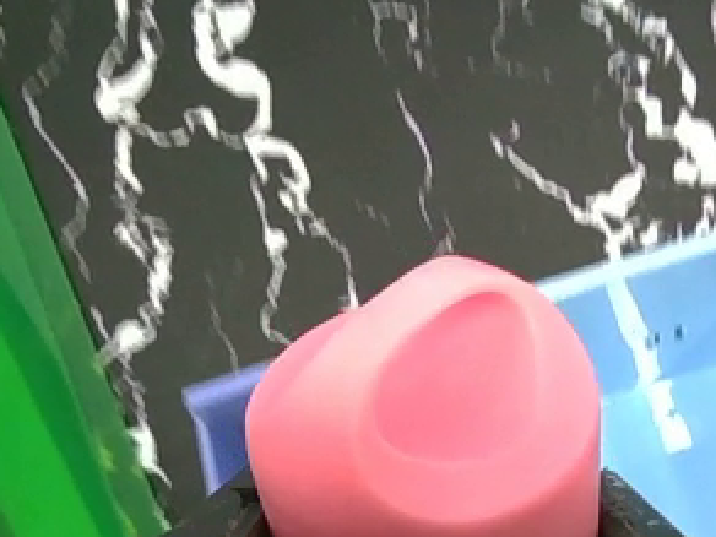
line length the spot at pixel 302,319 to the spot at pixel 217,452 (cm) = 9.5
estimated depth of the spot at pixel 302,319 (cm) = 30.8
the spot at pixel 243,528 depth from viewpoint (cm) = 11.2
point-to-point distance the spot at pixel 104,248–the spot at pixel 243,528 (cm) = 24.0
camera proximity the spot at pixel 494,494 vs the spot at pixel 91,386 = spot at pixel 494,494
